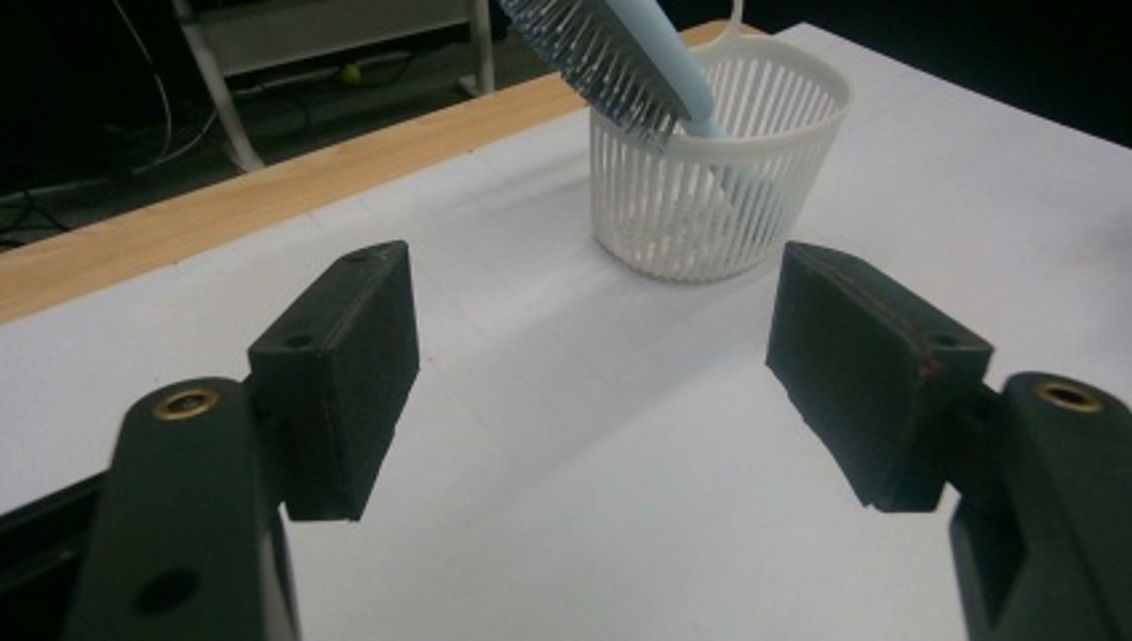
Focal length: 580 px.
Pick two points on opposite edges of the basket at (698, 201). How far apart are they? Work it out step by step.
True span ≈ 15.5 cm
Opposite edges: (643, 271), (755, 35)
Apparent span = sqrt((755 - 643)^2 + (271 - 35)^2) = 261 px
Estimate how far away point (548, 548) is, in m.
0.225
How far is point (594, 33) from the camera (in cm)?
21.6
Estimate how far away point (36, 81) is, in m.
1.172
